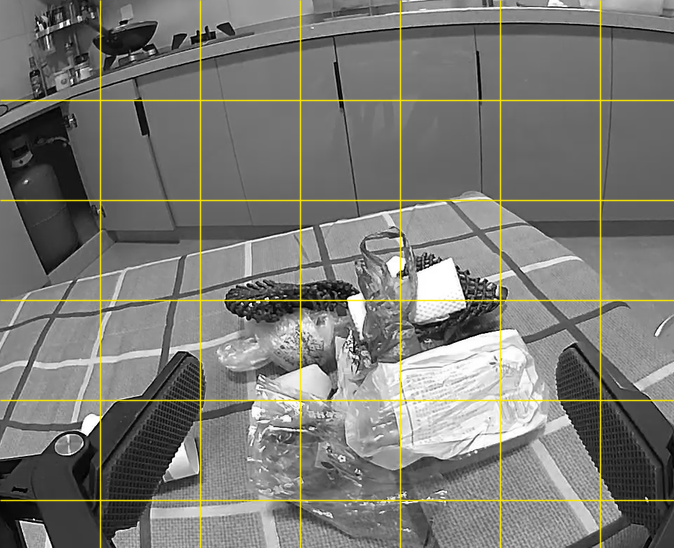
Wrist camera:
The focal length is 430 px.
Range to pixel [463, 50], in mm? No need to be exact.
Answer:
1090
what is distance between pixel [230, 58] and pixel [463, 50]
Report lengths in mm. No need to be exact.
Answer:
748
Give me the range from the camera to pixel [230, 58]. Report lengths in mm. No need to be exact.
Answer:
1279
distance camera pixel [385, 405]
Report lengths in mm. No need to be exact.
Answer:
282
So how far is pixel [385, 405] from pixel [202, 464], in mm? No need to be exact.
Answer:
172
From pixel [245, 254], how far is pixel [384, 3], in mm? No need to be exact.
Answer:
1321
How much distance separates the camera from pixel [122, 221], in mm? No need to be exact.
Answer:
1829
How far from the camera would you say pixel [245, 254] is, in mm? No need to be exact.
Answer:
608
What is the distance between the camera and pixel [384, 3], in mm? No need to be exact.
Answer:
1417
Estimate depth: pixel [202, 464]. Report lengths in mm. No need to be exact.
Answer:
331
